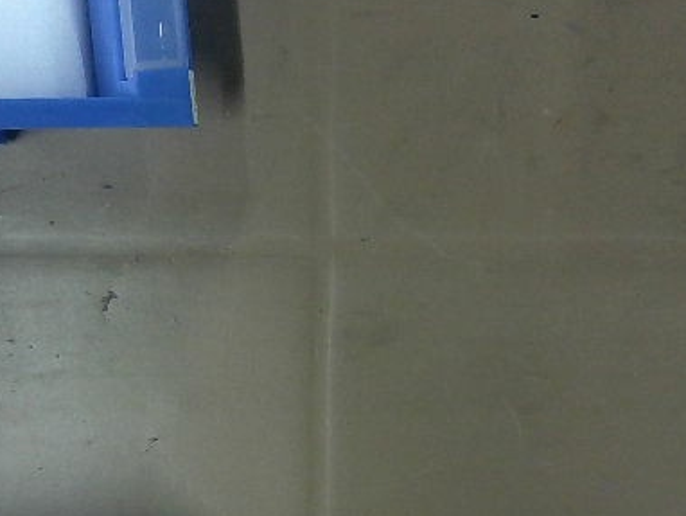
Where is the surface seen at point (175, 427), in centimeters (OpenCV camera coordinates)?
(-9.4, 9.5, 45.6)

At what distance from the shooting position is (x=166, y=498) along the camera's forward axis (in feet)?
1.509

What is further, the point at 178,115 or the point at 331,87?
the point at 331,87

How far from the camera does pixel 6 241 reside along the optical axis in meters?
0.438

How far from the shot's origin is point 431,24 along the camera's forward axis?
1.455ft

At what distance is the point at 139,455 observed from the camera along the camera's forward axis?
45.6 cm

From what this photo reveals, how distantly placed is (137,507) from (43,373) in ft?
0.307

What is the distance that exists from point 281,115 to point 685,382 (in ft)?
0.880

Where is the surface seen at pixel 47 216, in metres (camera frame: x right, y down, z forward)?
(-0.158, -0.022, 0.438)

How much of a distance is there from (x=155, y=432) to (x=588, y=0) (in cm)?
32.5

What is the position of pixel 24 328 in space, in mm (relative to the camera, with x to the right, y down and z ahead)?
(-175, 38, 443)

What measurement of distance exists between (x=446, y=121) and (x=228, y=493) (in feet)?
0.780

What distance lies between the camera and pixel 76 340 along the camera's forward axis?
44.6 centimetres

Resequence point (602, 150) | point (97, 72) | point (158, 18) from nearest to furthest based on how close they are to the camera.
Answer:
point (158, 18)
point (97, 72)
point (602, 150)

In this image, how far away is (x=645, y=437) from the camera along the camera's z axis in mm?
477

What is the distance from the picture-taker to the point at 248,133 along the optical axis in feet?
1.450

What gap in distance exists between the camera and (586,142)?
456mm

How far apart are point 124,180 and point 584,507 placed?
1.041 feet

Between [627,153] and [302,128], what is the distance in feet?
0.568

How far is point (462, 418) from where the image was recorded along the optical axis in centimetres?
46.8

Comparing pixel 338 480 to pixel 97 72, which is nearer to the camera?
pixel 97 72

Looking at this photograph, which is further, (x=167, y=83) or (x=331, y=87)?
(x=331, y=87)

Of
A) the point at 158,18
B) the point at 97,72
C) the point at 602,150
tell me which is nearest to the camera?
the point at 158,18
